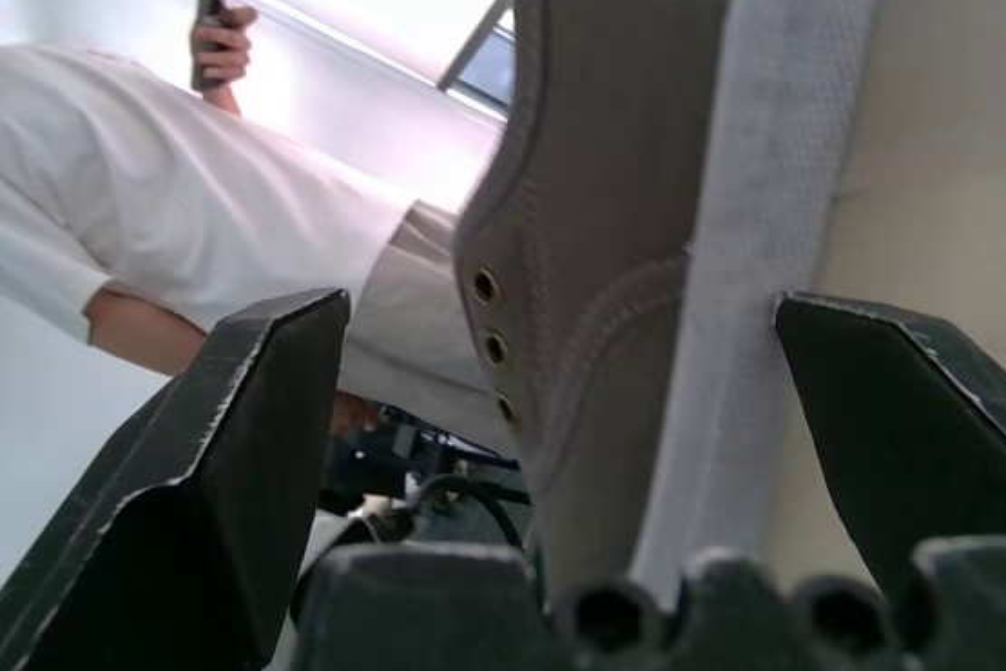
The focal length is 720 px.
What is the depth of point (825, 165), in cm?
9.9
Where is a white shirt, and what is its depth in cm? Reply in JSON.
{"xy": [142, 233], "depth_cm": 95.0}
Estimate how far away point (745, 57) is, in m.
0.093
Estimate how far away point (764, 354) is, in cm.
10.2
